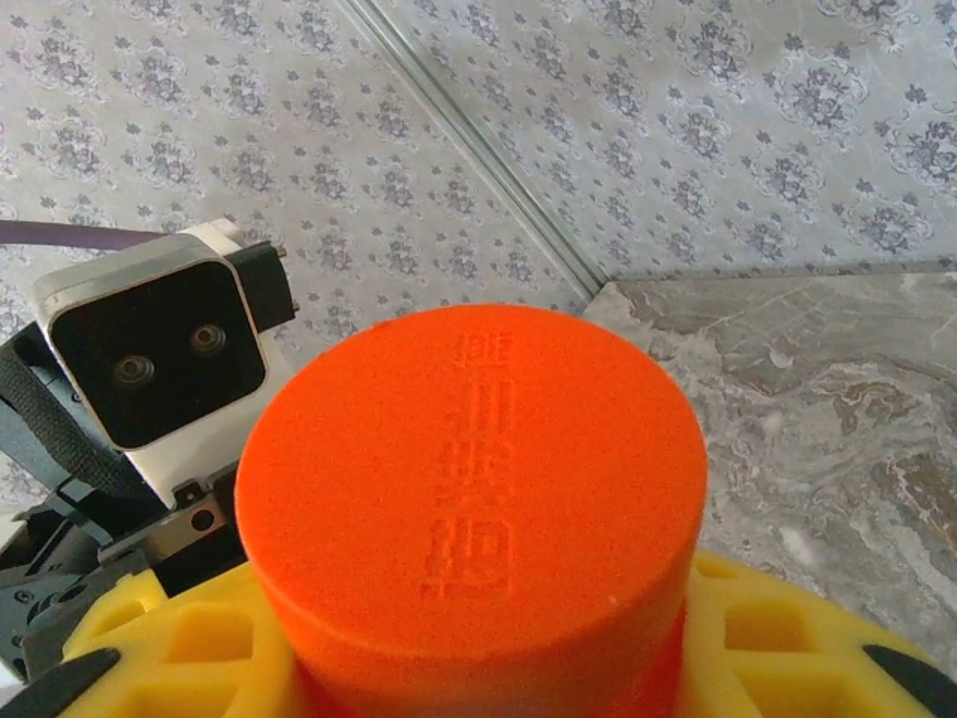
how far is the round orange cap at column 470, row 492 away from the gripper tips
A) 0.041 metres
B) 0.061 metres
A
